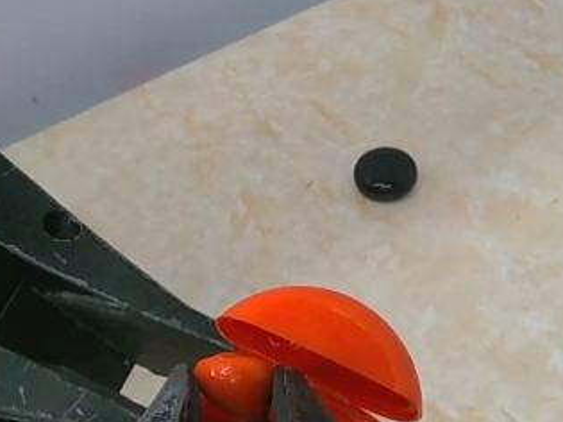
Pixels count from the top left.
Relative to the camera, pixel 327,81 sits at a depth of 0.66 metres.
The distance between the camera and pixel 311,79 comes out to 0.67 metres.
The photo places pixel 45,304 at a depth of 0.19 metres.
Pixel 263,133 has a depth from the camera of 0.62 metres.
